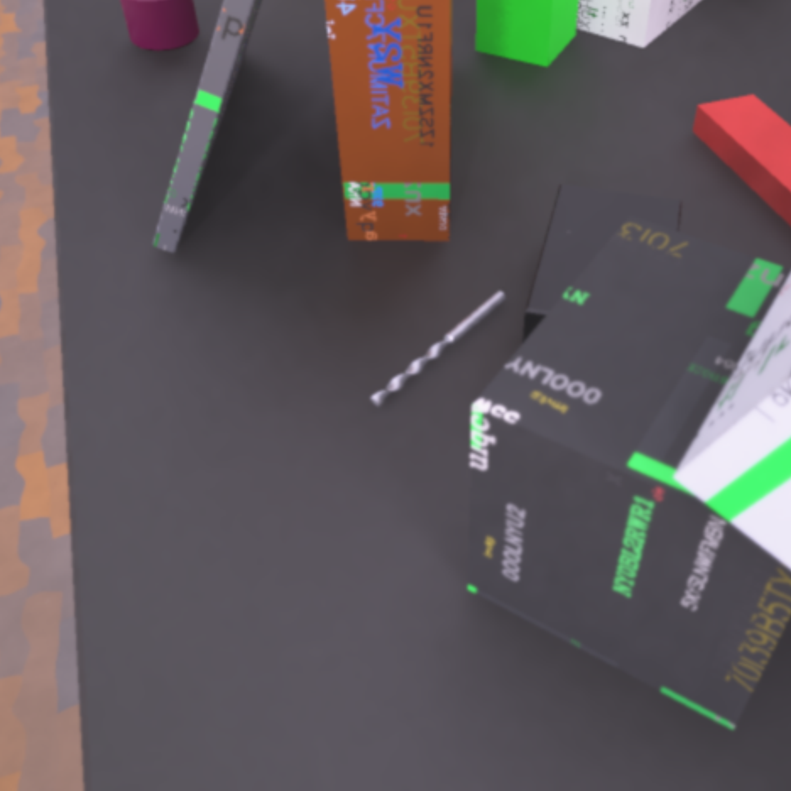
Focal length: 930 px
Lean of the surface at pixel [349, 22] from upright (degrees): 0°
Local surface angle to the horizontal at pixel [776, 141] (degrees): 0°
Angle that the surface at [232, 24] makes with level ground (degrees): 90°
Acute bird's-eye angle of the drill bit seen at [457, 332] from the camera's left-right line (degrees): 49°
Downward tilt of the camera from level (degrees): 46°
